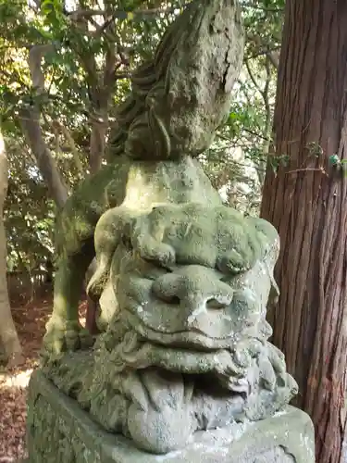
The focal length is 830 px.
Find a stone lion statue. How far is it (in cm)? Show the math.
Position in the image: (179, 326)
Endpoints: (150, 450), (207, 206)
Apparent size = sqrt((207 - 150)^2 + (450 - 206)^2) = 251 px
Actual size ≈ 40.0 cm
Depth = focal length * actual size / apparent size = 830 * 40.0 / 251 = 132.3 cm
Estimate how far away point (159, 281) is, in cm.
128.6
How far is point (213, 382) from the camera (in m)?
1.336
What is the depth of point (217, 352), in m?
1.281
